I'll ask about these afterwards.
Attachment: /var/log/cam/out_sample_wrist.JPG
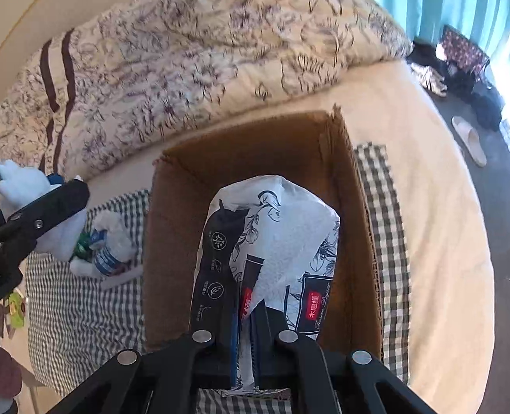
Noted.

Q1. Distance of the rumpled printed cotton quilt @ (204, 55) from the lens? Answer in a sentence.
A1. The camera is 42.4 centimeters from the rumpled printed cotton quilt @ (204, 55).

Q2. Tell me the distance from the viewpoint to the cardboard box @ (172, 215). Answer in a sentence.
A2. Its depth is about 31.1 centimeters.

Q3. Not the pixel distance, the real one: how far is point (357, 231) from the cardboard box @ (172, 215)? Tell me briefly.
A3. Around 23.1 centimeters.

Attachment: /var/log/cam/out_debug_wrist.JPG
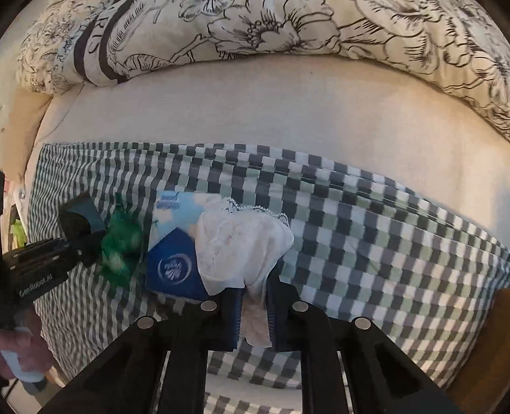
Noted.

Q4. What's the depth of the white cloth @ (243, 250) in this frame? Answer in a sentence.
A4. It's about 9.5 centimeters away.

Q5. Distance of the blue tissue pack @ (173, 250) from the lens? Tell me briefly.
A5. 12.1 centimeters.

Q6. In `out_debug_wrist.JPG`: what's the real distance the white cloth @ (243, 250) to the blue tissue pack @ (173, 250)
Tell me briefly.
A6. roughly 5.3 centimeters

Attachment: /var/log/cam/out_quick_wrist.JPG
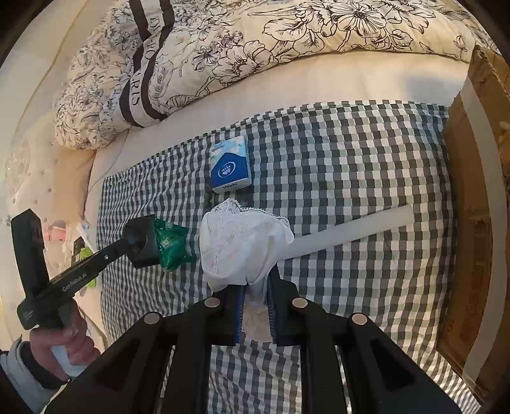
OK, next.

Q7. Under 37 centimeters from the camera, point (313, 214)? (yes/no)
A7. Yes.

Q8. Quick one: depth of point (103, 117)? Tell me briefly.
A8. About 40.5 centimeters.

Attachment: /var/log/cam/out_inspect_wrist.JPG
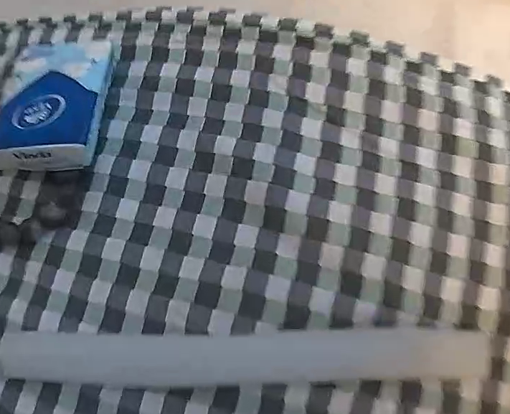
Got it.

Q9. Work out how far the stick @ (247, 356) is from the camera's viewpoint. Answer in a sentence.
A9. I'd say 16.9 centimeters.

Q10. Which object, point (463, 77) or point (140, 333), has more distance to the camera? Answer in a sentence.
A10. Point (463, 77) is farther.

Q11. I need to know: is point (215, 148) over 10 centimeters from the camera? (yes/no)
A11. Yes.

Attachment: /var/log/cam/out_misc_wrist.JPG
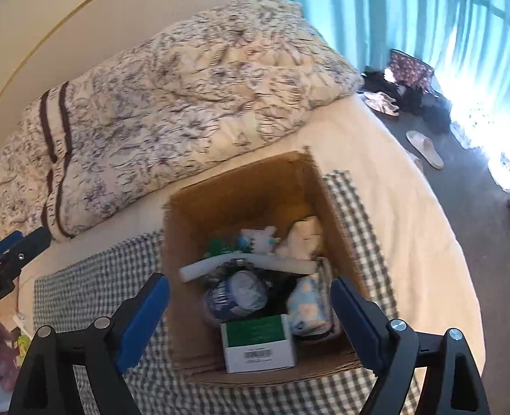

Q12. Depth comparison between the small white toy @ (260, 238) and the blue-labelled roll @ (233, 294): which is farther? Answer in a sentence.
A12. The small white toy is further away.

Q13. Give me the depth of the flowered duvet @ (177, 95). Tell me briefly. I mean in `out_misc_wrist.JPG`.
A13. Roughly 55.8 centimeters.

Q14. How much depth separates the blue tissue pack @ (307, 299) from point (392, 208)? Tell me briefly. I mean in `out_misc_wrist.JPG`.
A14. 9.1 centimeters, approximately.

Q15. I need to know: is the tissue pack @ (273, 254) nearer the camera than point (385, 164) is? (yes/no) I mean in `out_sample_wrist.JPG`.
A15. Yes.

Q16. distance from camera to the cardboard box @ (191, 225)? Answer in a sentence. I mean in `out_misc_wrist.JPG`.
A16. It's about 36.9 centimeters away.

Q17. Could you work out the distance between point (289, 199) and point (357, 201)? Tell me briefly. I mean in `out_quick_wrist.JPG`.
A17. 7.8 centimeters or so.

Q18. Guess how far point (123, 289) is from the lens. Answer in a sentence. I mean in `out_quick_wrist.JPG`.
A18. It's 36.2 centimeters away.

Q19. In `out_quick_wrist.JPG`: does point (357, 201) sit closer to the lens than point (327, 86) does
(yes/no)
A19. Yes.

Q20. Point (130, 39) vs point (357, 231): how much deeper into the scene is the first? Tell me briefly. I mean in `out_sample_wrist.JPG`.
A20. By about 27.5 centimeters.

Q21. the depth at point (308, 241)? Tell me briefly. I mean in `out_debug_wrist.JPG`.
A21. Approximately 12.9 centimeters.

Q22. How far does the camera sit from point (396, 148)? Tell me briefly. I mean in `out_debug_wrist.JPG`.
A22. Estimated at 12.4 centimeters.

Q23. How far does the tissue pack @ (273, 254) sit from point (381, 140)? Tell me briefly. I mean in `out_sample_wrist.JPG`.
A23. 34.1 centimeters

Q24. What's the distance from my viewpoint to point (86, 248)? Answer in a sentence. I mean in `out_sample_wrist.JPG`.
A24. I'd estimate 46.4 centimeters.

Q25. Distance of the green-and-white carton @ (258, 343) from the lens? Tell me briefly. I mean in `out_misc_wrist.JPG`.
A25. Roughly 26.4 centimeters.

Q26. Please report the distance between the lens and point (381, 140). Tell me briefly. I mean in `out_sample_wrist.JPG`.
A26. About 34.7 centimeters from the camera.

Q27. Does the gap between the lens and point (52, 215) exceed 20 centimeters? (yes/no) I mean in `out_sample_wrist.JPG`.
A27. No.

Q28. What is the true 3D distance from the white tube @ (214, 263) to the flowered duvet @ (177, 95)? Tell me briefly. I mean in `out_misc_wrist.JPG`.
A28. Close to 48.8 centimeters.

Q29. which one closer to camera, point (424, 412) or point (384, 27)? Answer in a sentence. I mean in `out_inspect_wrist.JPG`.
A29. Point (424, 412) is the nearer one.

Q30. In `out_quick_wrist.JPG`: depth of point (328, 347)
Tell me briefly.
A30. Roughly 5.0 centimeters from the viewpoint.

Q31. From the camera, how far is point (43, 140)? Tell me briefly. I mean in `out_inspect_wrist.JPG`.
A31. About 18.0 centimeters from the camera.

